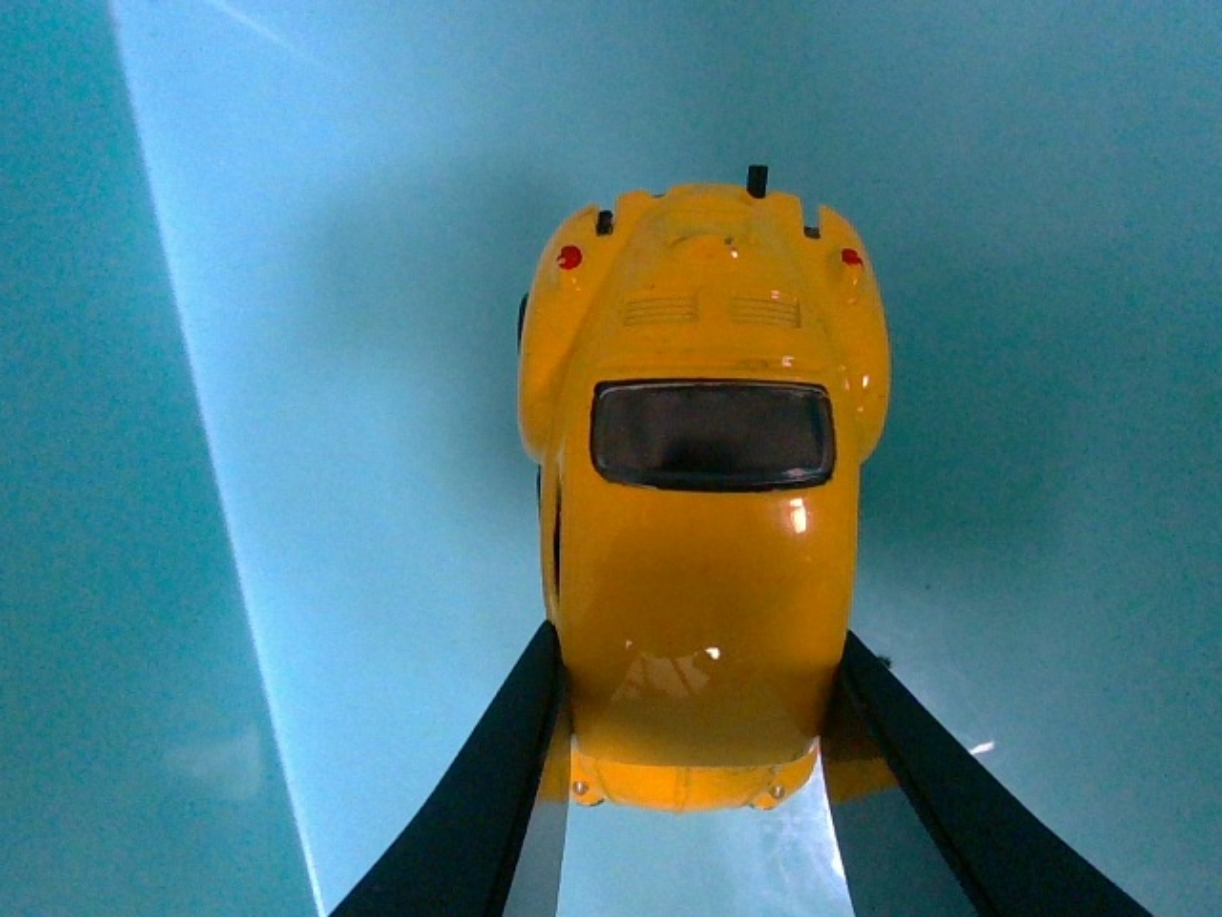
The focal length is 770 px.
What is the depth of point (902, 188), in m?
0.133
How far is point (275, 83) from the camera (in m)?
0.158
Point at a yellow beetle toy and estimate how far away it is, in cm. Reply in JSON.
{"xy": [705, 480], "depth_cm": 8.1}
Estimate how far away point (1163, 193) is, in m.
0.125
